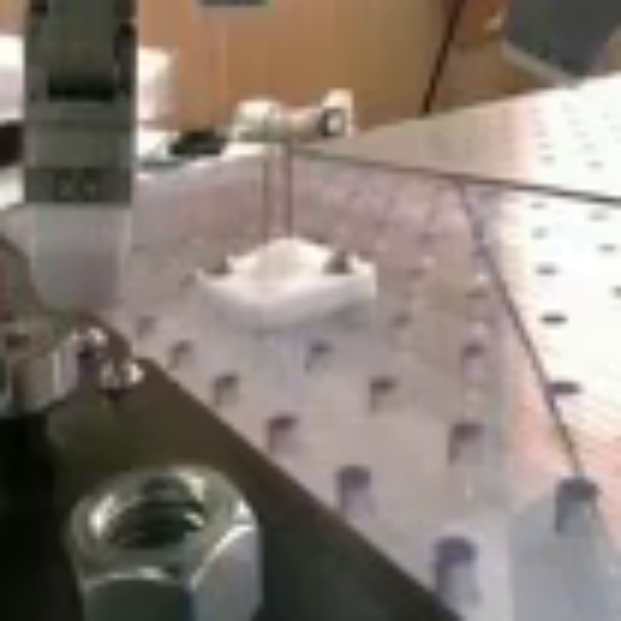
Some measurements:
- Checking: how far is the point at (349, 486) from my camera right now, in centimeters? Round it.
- 14 centimeters
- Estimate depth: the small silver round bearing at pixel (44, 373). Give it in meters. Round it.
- 0.13 meters
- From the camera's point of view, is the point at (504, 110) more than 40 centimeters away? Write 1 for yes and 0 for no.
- 1
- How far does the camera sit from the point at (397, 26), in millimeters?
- 3257 millimeters
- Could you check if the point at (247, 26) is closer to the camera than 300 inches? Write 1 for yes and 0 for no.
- 1
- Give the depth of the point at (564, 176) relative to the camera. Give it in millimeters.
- 340 millimeters
